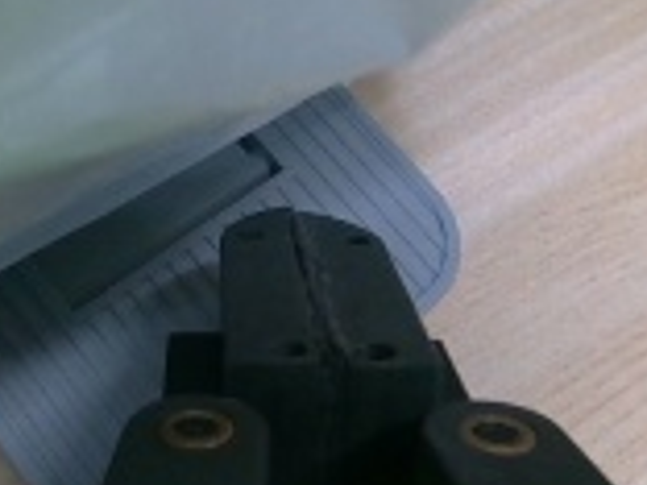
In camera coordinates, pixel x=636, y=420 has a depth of thirteen centimetres.
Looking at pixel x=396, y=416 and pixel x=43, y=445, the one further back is pixel x=43, y=445.
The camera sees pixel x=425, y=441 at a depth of seven centimetres.
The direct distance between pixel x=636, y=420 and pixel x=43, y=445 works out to eight centimetres.
